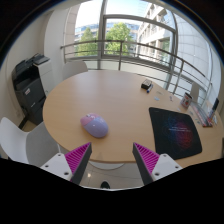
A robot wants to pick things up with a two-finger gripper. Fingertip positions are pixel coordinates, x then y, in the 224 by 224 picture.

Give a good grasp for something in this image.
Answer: [[82, 132], [105, 120]]

